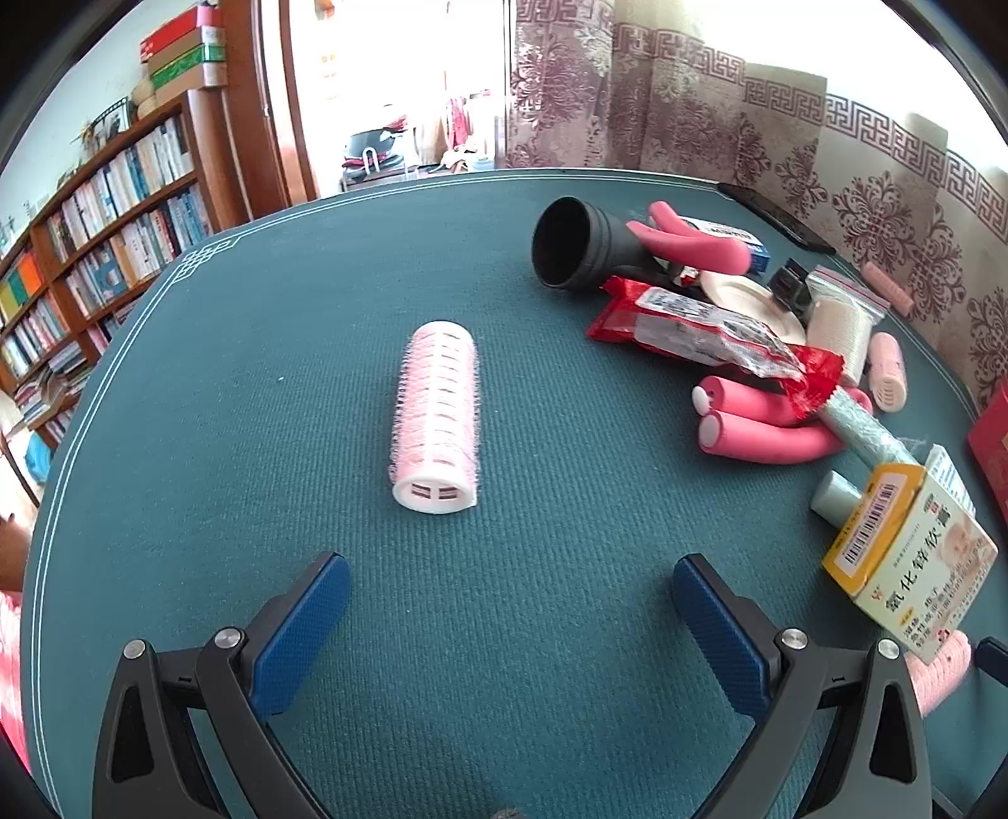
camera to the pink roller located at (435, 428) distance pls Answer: 11.6 centimetres
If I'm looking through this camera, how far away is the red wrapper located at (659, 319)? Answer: 14.7 centimetres
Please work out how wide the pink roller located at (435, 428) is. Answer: 2.7 centimetres
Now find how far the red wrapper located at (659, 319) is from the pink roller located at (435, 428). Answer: 10.2 centimetres
